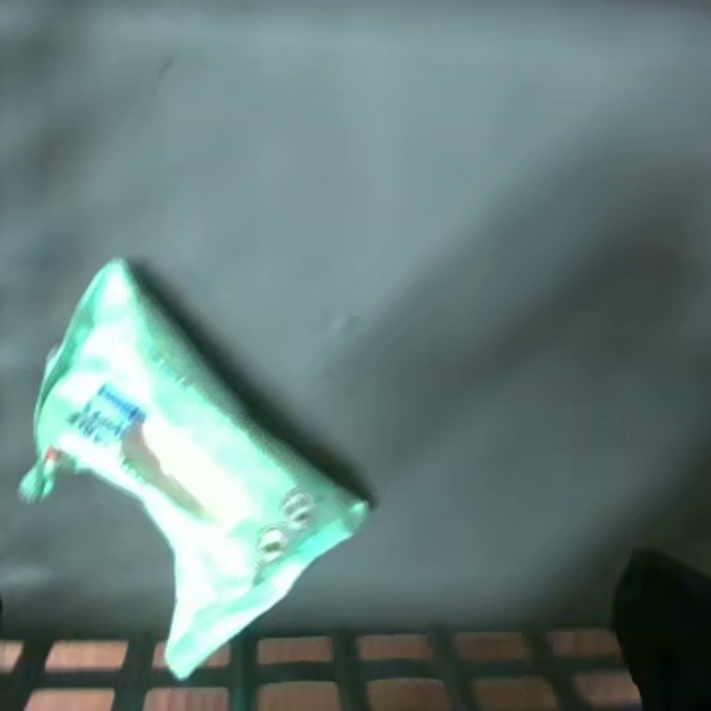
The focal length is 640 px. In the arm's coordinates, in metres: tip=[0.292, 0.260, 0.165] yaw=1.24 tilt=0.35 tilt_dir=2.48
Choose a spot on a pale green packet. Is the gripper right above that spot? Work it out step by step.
Pale green packet: pixel (145, 423)
Where the gripper would land: (254, 397)
Error right in the image ≈ -0.036 m
Error up in the image ≈ -0.001 m
Image right, in the arm's axes = (cos(yaw), sin(yaw)) = (cos(1.24), sin(1.24)) = (0.325, 0.946)
Image up, in the arm's axes = (-sin(yaw), cos(yaw)) = (-0.946, 0.325)
Move = error right · image right + error up · image up = -0.036 · (0.325, 0.946) + (-0.001) · (-0.946, 0.325) = (-0.011, -0.034) m
Goal = tip + move = (0.292, 0.260) + (-0.011, -0.034) = (0.281, 0.226) m
Length of the move = √((-0.011)² + (-0.034)²) = 0.036 m
Lined up (within 0.02 m)? 0.036 ≥ 0.02, so no
